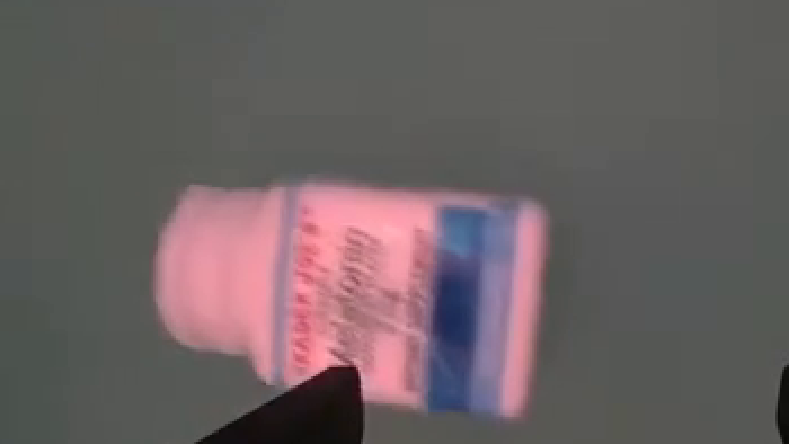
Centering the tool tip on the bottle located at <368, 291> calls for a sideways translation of 4 cm to the left.
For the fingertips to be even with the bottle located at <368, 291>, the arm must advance 5 cm.
